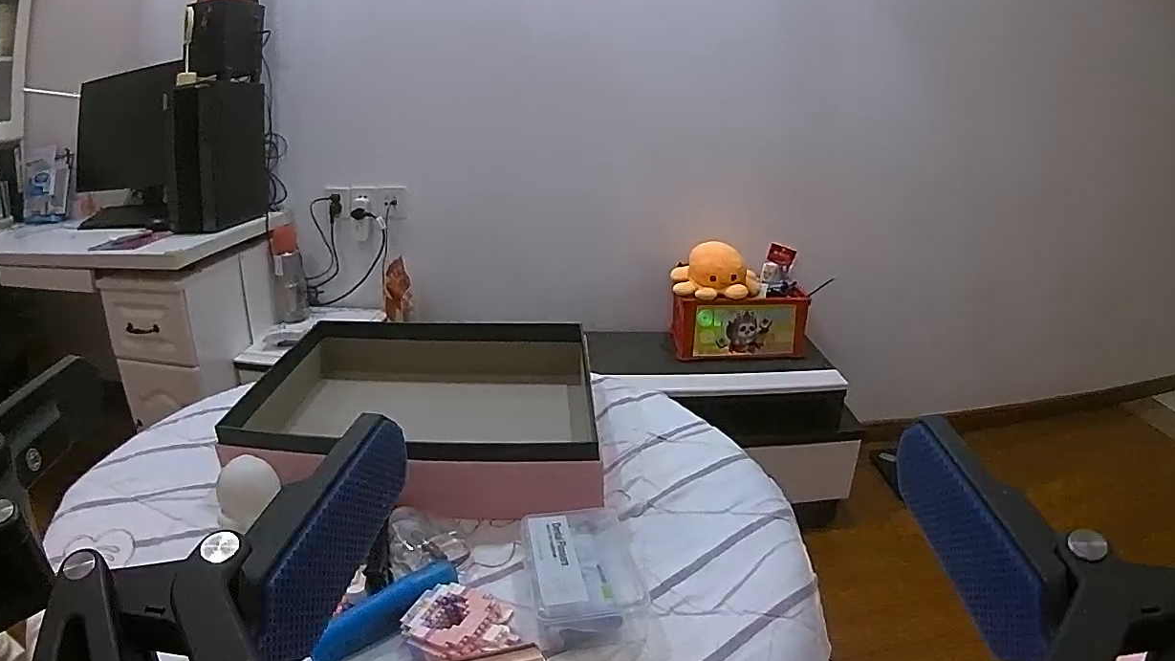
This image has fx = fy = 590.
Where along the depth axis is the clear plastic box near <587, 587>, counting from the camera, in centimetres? 26.6 centimeters.
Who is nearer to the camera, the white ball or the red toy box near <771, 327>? The white ball.
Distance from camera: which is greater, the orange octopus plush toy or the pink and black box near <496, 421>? The orange octopus plush toy.
